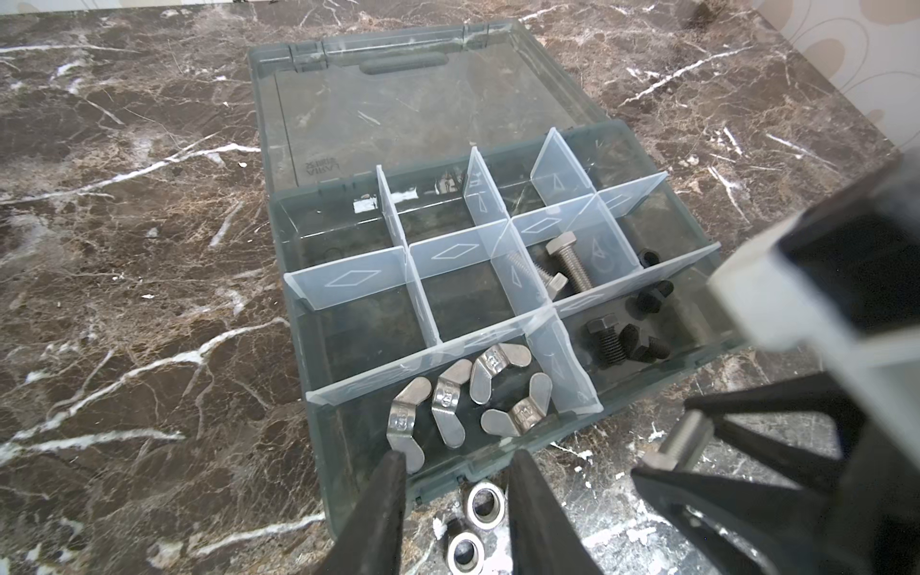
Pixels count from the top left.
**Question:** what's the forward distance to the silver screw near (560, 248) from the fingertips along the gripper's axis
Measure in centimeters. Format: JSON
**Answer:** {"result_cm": 18.6}

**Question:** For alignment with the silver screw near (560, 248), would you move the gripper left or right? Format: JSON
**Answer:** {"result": "right"}

